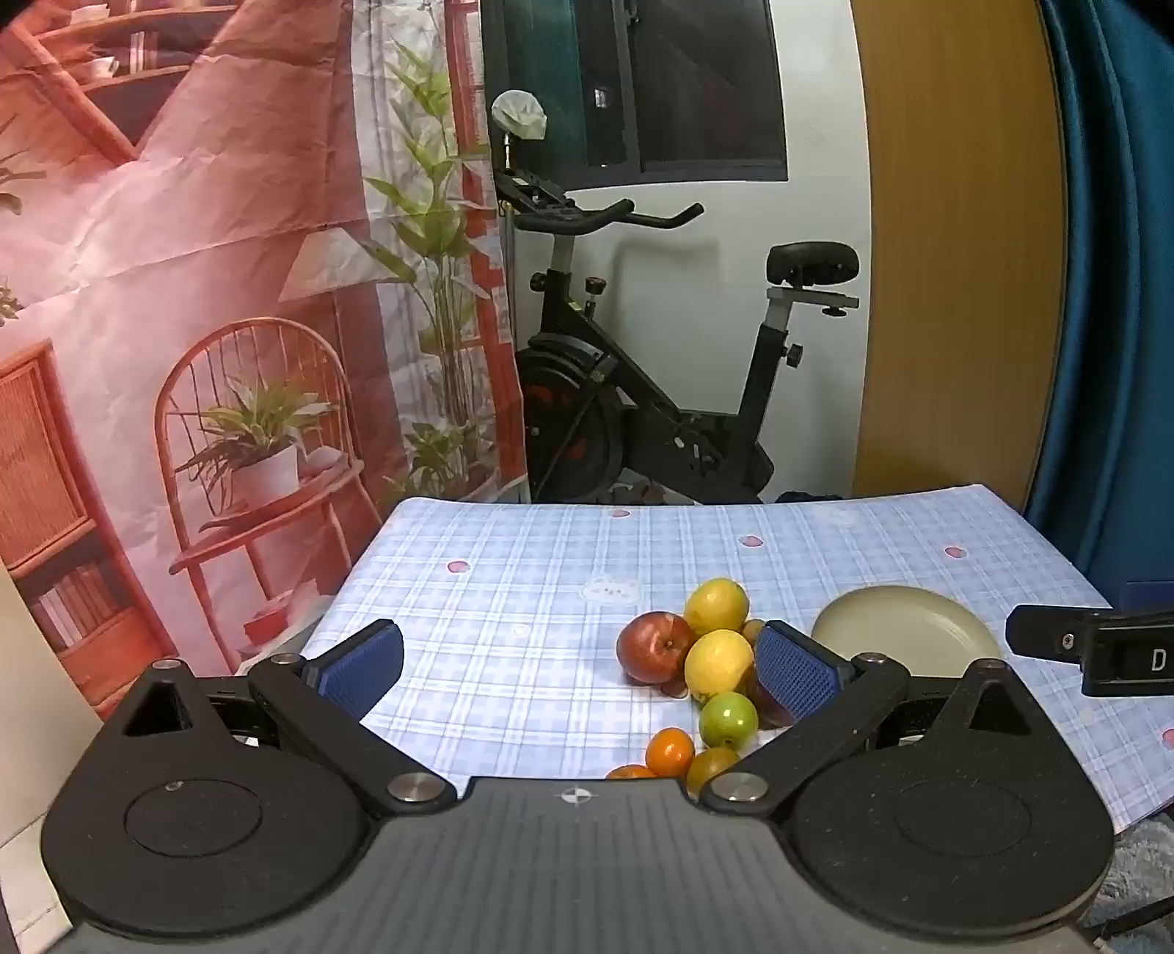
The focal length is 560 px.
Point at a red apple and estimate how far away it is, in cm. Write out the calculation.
Location: (654, 643)
Edge pixels: (639, 682), (666, 612)
Span in pixels = √((666 - 639)² + (682 - 612)²) = 75 px
Real span ≈ 6.2 cm
Depth = focal length · real span / span in pixels = 560 · 6.2 / 75 = 46.3 cm
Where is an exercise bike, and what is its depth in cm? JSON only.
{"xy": [585, 432], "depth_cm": 147.7}
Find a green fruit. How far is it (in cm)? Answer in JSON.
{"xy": [727, 717], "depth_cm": 36.8}
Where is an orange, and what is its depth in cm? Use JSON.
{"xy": [670, 750], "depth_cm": 35.6}
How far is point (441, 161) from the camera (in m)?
1.023
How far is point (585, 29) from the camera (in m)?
1.331
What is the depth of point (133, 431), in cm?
64.8
